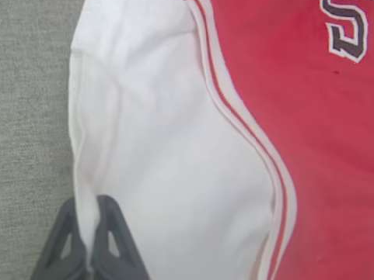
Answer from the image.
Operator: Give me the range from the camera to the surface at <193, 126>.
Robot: 184 millimetres
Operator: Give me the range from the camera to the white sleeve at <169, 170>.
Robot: 171 millimetres
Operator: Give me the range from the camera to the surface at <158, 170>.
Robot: 168 millimetres
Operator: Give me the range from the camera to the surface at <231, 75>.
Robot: 204 millimetres
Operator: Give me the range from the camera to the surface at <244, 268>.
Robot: 181 millimetres
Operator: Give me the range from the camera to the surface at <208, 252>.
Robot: 172 millimetres
